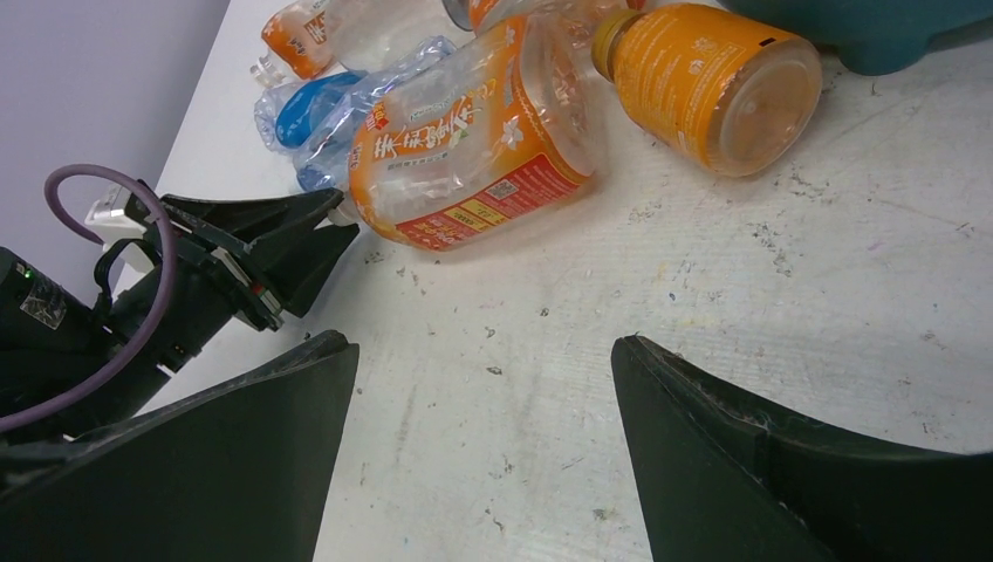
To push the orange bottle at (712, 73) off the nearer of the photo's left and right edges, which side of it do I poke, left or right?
left
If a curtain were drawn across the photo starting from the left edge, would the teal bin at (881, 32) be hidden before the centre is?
no
